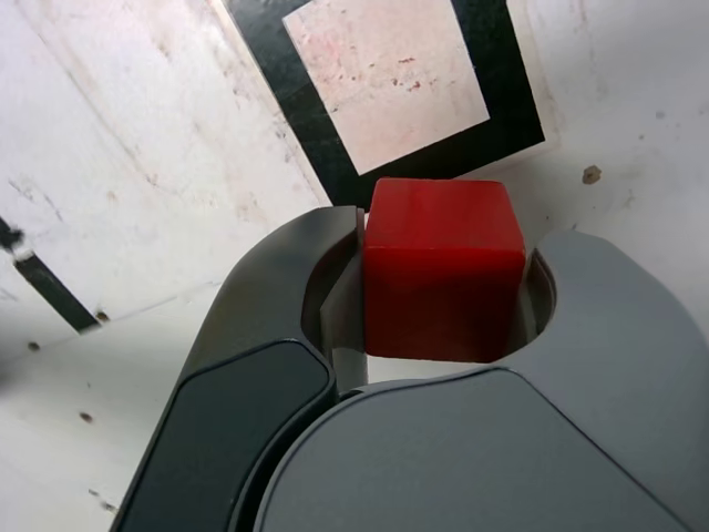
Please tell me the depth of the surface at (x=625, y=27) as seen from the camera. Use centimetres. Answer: ~15.6 centimeters
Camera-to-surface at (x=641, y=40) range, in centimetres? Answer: ~15.7 centimeters
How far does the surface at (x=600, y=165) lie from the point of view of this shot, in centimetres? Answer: ~18.2 centimeters
